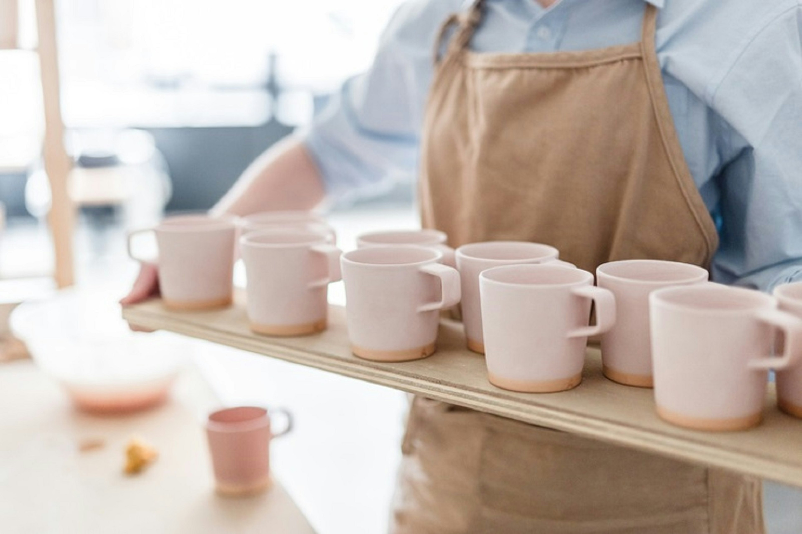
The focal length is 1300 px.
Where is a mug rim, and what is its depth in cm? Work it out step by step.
Pixel: (711, 310)
Edges: (649, 297), (775, 301)
Size in the image = sqrt((775 - 649)^2 + (301 - 297)^2) = 126 px
Real size ≈ 8.7 cm
Depth = focal length * real size / size in the image = 1300 * 8.7 / 126 = 89.8 cm
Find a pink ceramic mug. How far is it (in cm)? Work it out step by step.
Pixel: (540, 324)
Edges: (504, 388), (572, 268)
Size in the image = sqrt((572 - 504)^2 + (388 - 268)^2) = 138 px
Real size ≈ 10.0 cm
Depth = focal length * real size / size in the image = 1300 * 10.0 / 138 = 94.2 cm
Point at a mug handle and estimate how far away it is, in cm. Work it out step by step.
Pixel: (601, 310)
Edges: (593, 335), (600, 287)
Size in the image = sqrt((600 - 593)^2 + (335 - 287)^2) = 49 px
Real size ≈ 3.4 cm
Depth = focal length * real size / size in the image = 1300 * 3.4 / 49 = 90.2 cm
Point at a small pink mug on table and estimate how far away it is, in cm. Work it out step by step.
Pixel: (242, 448)
Edges: (233, 495), (250, 406)
Size in the image = sqrt((250 - 233)^2 + (495 - 406)^2) = 91 px
Real size ≈ 8.7 cm
Depth = focal length * real size / size in the image = 1300 * 8.7 / 91 = 124.3 cm
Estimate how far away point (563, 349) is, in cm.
93.7
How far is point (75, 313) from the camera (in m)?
1.589
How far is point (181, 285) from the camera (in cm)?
120.4
